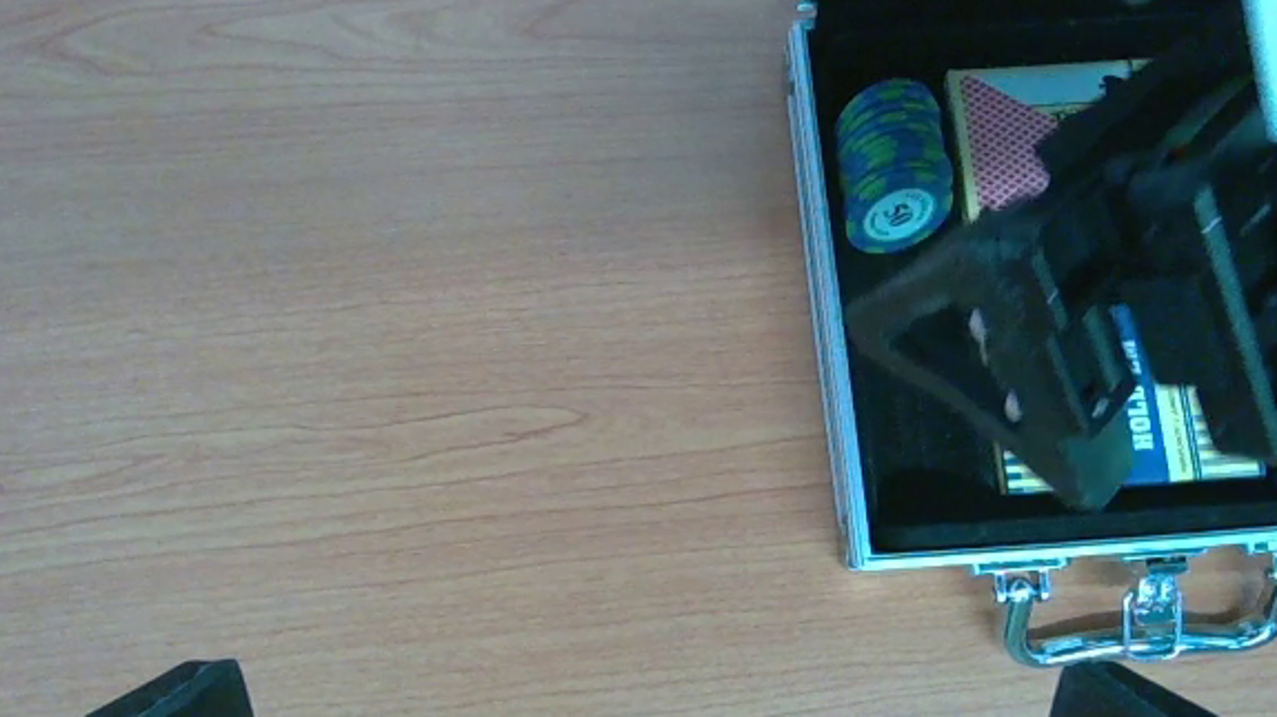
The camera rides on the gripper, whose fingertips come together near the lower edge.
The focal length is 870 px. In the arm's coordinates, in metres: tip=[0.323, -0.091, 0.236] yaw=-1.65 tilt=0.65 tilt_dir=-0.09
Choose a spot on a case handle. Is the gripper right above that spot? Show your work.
Case handle: pixel (1153, 631)
Going straight down, the gripper lands at: (647, 633)
Offset right in the picture: about 0.177 m
Offset up in the picture: about 0.001 m
Picture right, in the arm's axes = (cos(yaw), sin(yaw)) = (cos(-1.65), sin(-1.65)) = (-0.079, -0.997)
Picture up, in the arm's axes = (-sin(yaw), cos(yaw)) = (0.997, -0.079)
Move = offset right * picture right + offset up * picture up = 0.177 * (-0.079, -0.997) + 0.001 * (0.997, -0.079) = (-0.013, -0.177) m
Goal = tip + move = (0.323, -0.091) + (-0.013, -0.177) = (0.310, -0.268) m
Length of the move = sqrt((-0.013)^2 + (-0.177)^2) = 0.177 m
Lined up (within 0.02 m)? 0.177 >= 0.02, so no
